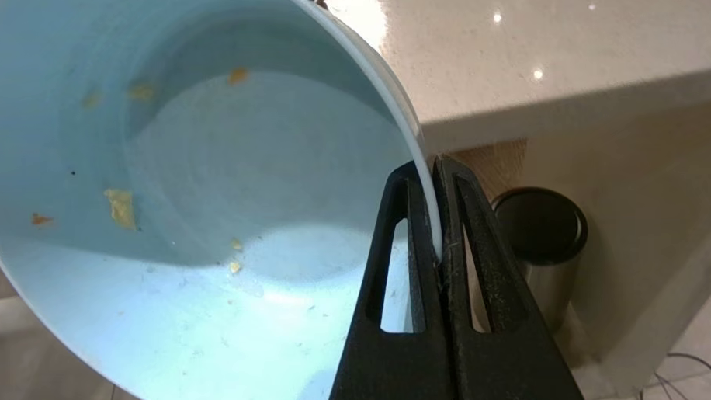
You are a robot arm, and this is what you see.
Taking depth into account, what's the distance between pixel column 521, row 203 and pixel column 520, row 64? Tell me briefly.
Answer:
I'd say 63 centimetres.
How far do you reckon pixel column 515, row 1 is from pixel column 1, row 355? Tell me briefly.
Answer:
Approximately 146 centimetres.
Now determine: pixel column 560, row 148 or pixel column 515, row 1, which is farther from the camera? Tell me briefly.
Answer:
The more distant is pixel column 560, row 148.
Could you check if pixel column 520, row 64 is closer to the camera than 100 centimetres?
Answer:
Yes
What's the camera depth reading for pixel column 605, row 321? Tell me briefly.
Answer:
Depth: 103 centimetres.
